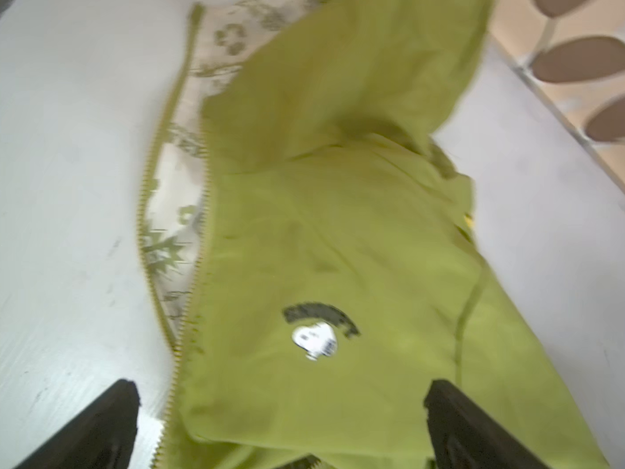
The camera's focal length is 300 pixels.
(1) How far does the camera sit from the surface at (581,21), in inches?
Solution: 14.7 in
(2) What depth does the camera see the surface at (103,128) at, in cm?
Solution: 22.7 cm
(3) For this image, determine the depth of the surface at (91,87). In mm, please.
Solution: 224 mm
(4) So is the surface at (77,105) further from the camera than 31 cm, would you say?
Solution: no
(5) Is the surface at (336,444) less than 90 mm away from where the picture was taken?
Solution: no
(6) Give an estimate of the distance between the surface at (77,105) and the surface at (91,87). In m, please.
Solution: 0.018 m
